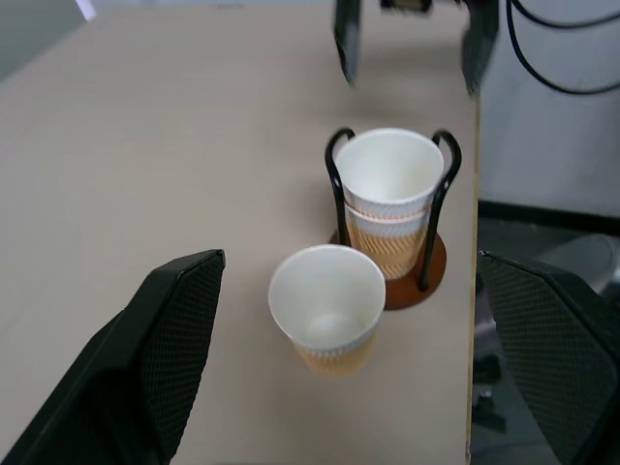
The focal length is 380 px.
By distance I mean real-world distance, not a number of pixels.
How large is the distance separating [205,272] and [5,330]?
0.377 m

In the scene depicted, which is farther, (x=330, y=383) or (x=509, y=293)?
(x=330, y=383)

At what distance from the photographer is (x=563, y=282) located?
2.93 inches

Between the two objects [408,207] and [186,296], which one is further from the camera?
[408,207]

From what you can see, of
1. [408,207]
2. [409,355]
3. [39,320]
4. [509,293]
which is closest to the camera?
[509,293]

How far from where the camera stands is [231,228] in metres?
0.392

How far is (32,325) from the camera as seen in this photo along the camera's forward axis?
0.350 meters

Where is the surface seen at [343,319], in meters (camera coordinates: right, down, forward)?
(0.026, 0.067, 0.299)

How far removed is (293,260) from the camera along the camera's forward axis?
10.18 inches

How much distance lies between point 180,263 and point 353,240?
215 millimetres

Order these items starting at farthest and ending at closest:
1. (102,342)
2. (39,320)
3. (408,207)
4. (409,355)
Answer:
(39,320), (409,355), (408,207), (102,342)

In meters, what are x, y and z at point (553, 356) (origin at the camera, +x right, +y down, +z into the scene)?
(0.047, 0.024, 0.073)

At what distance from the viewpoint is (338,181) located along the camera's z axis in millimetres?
255

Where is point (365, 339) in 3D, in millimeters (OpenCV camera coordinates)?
(35, 66, 238)

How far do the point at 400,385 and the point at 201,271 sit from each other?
234mm

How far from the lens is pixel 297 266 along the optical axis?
26.3cm

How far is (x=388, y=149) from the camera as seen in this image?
0.282 metres

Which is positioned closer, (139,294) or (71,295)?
(139,294)

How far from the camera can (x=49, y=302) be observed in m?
0.364

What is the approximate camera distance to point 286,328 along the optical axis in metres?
0.232

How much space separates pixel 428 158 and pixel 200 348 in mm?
225

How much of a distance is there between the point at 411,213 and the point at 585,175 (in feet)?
2.919
